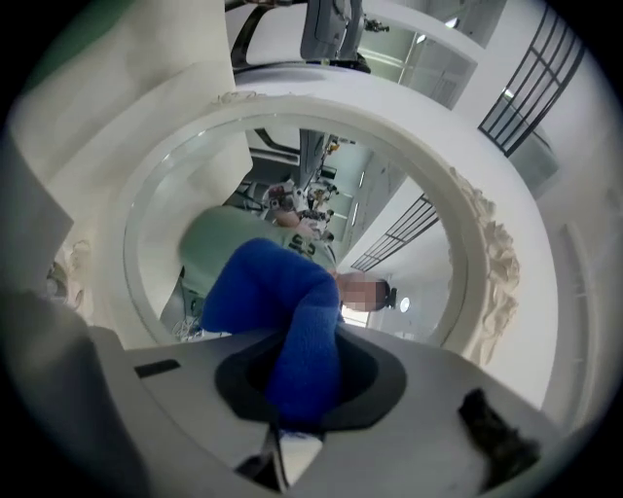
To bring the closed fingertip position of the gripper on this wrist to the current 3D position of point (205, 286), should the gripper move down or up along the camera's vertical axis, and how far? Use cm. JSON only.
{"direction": "down", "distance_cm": 10.7}

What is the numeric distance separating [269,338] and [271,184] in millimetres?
1231

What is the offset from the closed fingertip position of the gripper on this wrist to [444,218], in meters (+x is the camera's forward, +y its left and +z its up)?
(0.092, -0.228, 0.105)

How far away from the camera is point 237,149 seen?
0.590m

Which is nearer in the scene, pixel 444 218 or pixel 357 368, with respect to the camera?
pixel 357 368

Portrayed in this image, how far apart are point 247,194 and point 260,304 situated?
5.112 feet

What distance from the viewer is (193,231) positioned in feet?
1.733

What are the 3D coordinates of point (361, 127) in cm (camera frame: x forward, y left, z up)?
(25.1, -10.2, 25.6)

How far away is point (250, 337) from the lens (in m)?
0.078

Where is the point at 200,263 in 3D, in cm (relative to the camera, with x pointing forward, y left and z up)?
(51.8, 46.2, -5.7)

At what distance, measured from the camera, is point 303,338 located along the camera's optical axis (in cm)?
7.5

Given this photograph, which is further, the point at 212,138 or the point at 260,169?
the point at 260,169

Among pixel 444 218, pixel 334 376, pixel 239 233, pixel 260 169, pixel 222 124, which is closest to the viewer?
pixel 334 376

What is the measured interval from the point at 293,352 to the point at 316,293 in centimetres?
4.1

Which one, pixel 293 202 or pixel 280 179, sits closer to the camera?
pixel 293 202

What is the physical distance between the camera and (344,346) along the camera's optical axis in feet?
0.247

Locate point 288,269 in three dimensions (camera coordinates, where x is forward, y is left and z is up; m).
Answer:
(0.107, 0.018, -0.015)

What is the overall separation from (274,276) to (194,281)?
681 mm

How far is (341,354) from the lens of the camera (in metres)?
0.075

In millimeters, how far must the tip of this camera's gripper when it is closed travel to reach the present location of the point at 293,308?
13

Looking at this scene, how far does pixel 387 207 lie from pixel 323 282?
337.2 cm

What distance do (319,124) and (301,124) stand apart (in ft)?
0.142

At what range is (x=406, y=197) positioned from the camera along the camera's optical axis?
251.8 centimetres

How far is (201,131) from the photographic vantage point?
227 mm

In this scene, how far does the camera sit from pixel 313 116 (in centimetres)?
26.3

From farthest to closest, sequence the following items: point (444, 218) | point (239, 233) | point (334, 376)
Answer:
point (239, 233)
point (444, 218)
point (334, 376)

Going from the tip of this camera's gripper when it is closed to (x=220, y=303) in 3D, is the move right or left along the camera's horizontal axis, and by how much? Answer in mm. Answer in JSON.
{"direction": "left", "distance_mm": 65}
